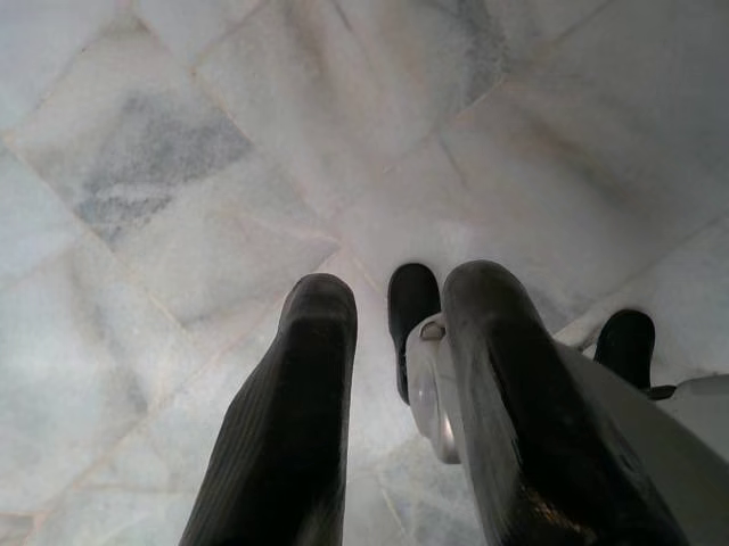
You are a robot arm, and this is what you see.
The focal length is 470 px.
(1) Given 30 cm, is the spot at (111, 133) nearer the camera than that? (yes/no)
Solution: No.
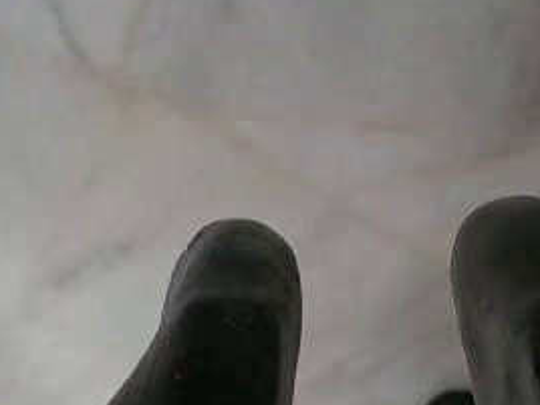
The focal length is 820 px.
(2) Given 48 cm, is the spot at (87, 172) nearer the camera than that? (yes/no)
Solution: No.
